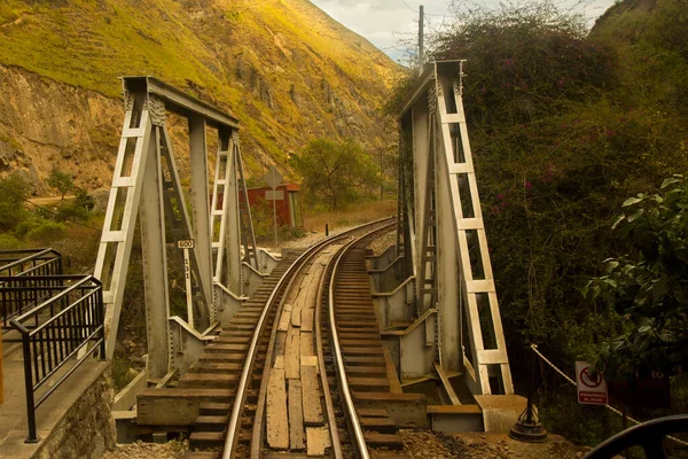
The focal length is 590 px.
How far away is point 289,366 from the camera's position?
7.80 m

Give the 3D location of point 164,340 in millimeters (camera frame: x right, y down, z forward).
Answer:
(-2822, 1740, 9234)

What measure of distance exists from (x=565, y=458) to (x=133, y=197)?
242 inches

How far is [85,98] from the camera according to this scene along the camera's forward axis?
43938 millimetres

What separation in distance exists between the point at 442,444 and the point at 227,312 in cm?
795

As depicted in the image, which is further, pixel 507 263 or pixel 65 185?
pixel 65 185

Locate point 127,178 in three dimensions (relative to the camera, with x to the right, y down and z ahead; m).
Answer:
(-2.97, -0.70, 8.06)

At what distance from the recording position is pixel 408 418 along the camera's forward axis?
6.25m

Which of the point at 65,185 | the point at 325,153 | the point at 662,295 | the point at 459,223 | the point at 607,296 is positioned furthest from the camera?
the point at 325,153

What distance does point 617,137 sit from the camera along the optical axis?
10.6 m

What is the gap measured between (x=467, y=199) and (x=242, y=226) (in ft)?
26.7

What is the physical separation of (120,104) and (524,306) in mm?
43131

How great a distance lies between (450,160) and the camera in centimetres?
802

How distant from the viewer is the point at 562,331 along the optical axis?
9.23 meters

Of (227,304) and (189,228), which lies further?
(227,304)

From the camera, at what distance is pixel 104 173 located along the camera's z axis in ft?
142

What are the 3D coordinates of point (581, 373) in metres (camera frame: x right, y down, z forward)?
(2.05, 1.24, 5.05)

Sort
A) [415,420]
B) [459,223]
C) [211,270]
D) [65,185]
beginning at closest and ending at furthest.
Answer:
1. [415,420]
2. [459,223]
3. [211,270]
4. [65,185]

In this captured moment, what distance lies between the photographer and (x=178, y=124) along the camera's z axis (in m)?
51.8

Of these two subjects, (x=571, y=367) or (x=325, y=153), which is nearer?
(x=571, y=367)

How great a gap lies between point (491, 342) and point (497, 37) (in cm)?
798

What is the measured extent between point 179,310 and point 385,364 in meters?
7.52

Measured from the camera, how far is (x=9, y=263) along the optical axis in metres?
6.79
